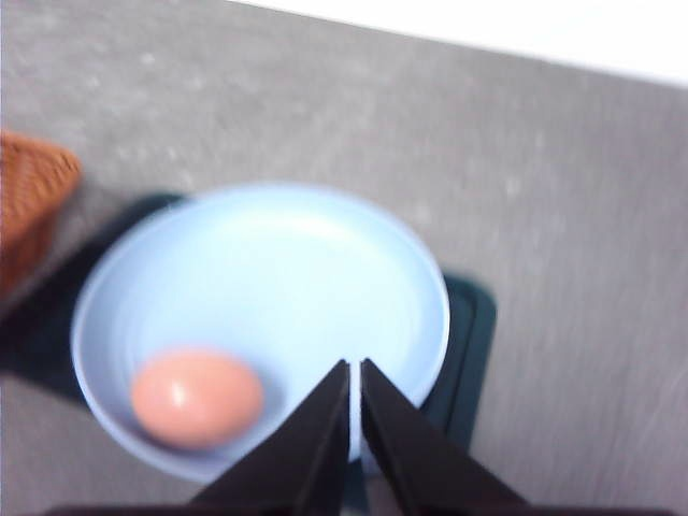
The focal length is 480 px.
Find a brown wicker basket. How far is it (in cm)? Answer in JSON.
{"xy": [39, 172], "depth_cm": 29.9}
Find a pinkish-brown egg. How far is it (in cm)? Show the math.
Pixel: (197, 398)
Endpoints: (131, 399), (262, 399)
Size in pixels = 262 − 131 = 131 px
True size ≈ 5.9 cm
Depth = focal length × true size ÷ size in pixels = 480 × 5.9 ÷ 131 = 21.6 cm
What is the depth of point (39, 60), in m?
0.512
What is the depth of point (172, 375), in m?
0.220
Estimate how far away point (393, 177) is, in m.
0.401
